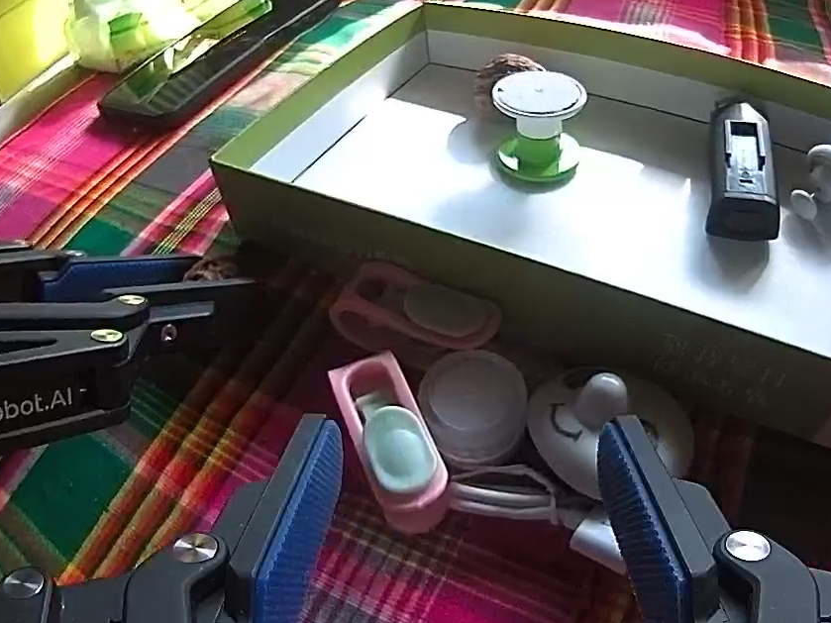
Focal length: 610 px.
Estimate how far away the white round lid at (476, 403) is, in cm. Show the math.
Real size: about 3.0 cm
Edges: (456, 352), (500, 463)
Size in the image = sqrt((500 - 456)^2 + (463 - 352)^2) = 119 px
Depth = focal length * real size / size in the image = 610 * 3.0 / 119 = 15.4 cm
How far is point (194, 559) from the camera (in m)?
0.07
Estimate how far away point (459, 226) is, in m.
0.21
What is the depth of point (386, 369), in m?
0.15
